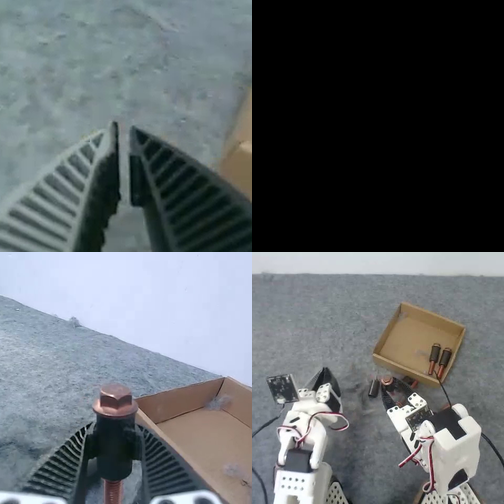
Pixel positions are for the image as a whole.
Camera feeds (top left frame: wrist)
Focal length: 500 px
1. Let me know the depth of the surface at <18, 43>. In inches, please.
The depth is 11.8 in.
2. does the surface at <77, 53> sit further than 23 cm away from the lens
yes
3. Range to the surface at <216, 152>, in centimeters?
It's 28.8 cm away.
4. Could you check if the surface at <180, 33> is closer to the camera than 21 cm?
no
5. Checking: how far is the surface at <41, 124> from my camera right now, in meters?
Estimated at 0.268 m.
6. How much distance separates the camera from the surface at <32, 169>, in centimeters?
Its depth is about 25.0 cm.
